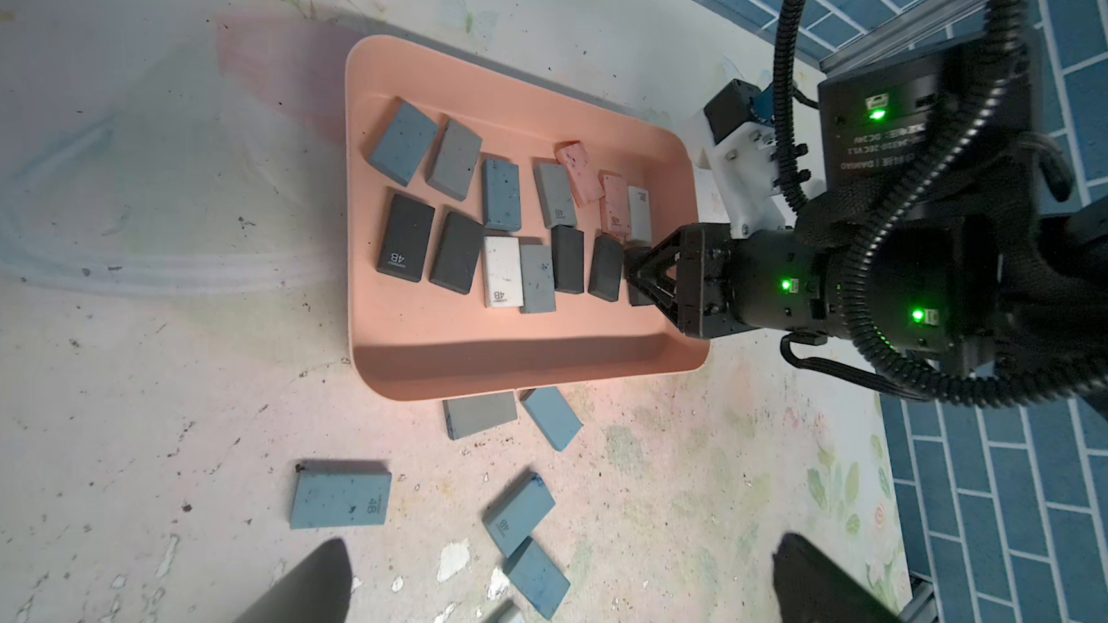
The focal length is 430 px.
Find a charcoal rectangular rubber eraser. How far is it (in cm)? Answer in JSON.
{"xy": [407, 236], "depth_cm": 25.6}
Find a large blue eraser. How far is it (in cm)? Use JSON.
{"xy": [531, 570], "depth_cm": 27.6}
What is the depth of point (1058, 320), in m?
0.143
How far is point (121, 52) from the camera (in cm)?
20.5
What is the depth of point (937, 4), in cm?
58.2
